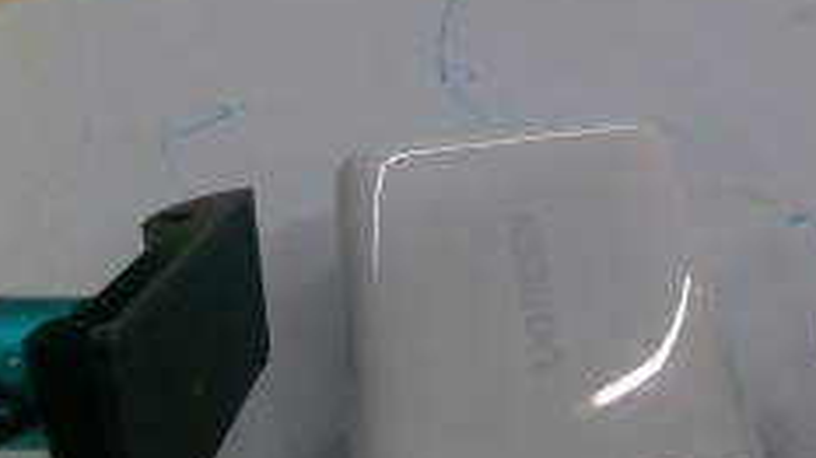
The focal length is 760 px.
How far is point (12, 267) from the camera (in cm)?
12.4
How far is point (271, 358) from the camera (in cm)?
11.7
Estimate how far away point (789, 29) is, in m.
0.150
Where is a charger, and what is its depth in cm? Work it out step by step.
Location: (551, 410)
Endpoints: (354, 393), (731, 370)
Span in the image = sqrt((731 - 354)^2 + (393 - 370)^2) = 378 px
True span: about 4.5 cm
Distance from the camera = focal length * true span / span in the image = 760 * 4.5 / 378 = 9.0 cm
